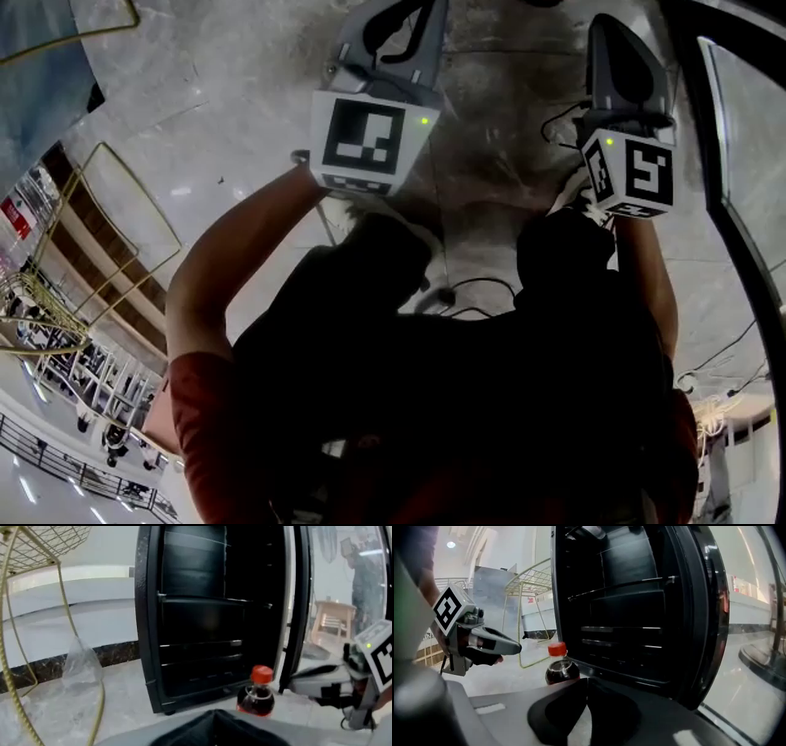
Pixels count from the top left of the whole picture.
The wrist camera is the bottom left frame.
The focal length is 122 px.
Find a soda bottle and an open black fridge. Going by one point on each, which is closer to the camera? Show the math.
Soda bottle: pixel (256, 692), depth ~ 16.3 cm
Open black fridge: pixel (213, 580), depth ~ 51.4 cm
Comparison: 16.3 < 51.4
Answer: soda bottle
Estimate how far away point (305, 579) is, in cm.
22.1
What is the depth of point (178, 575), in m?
0.449
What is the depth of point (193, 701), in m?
0.269
